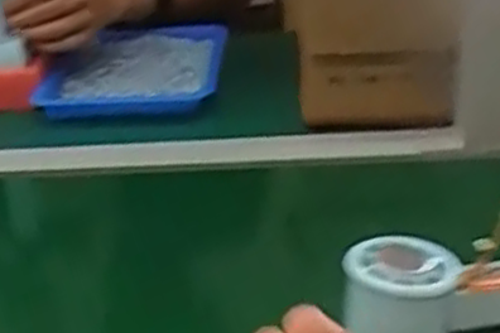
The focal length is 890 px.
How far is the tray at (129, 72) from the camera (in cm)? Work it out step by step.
Edges: (41, 79), (220, 69)
Real size ≈ 18.6 cm
Size in the image = √((220 − 41)² + (79 − 69)²) = 179 px
Distance from the camera = focal length × real size / size in the image = 890 × 18.6 / 179 = 92.5 cm
